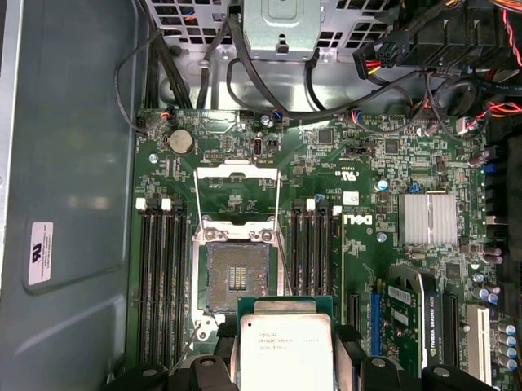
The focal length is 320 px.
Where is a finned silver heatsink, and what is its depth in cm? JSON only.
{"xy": [426, 215], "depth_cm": 26.4}
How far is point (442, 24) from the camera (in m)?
0.208
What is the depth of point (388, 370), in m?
0.100
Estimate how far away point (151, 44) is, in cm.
29.0
